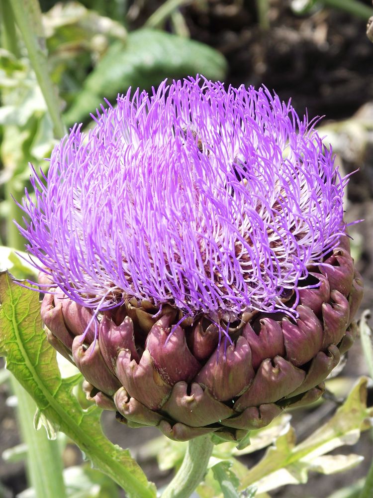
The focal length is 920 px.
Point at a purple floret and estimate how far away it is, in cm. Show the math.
Position in the image: (187, 202)
Edge pixels: (28, 222), (343, 185)
Size in pixels = √((343 - 28)² + (222 - 185)²) = 317 px
Real size ≈ 11.5 cm
Distance = focal length × real size / size in pixels = 920 × 11.5 / 317 = 33.4 cm
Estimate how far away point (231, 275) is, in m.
0.33
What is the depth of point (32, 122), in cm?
45.6
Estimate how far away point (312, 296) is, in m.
0.33
